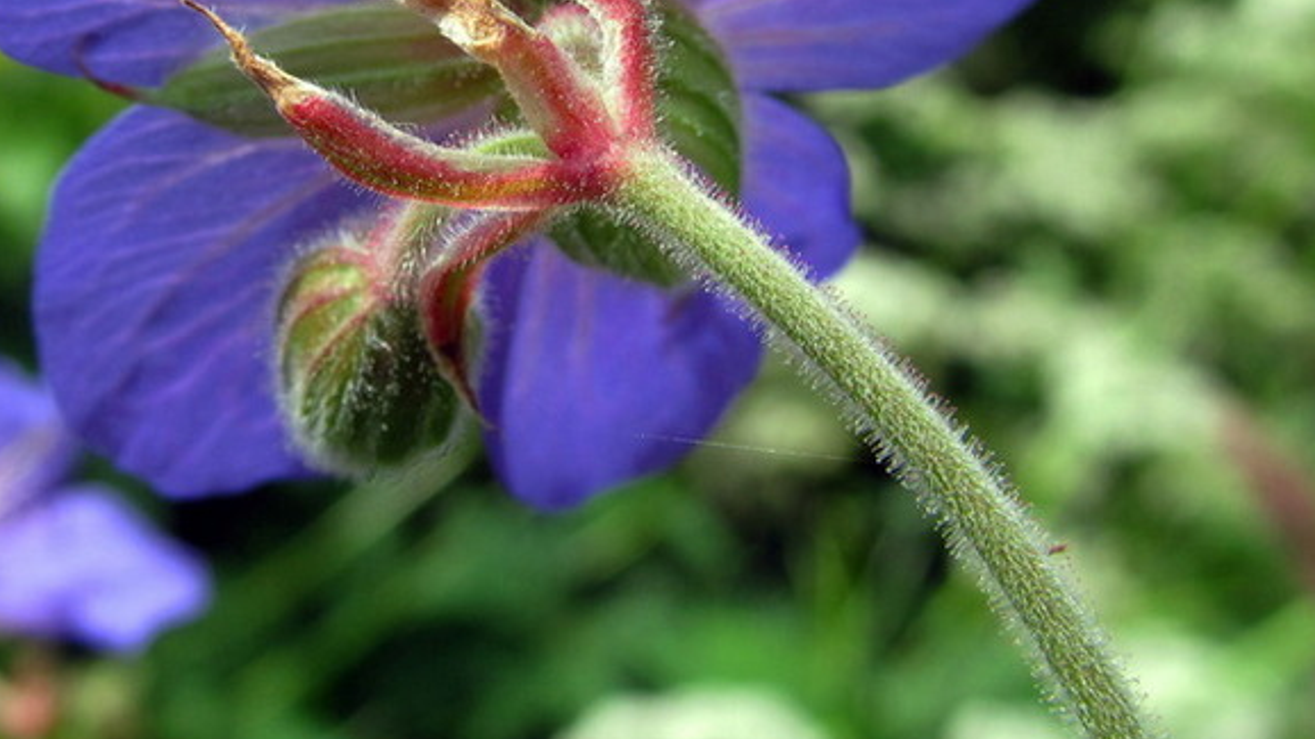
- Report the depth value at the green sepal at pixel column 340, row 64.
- Around 9.0 cm.
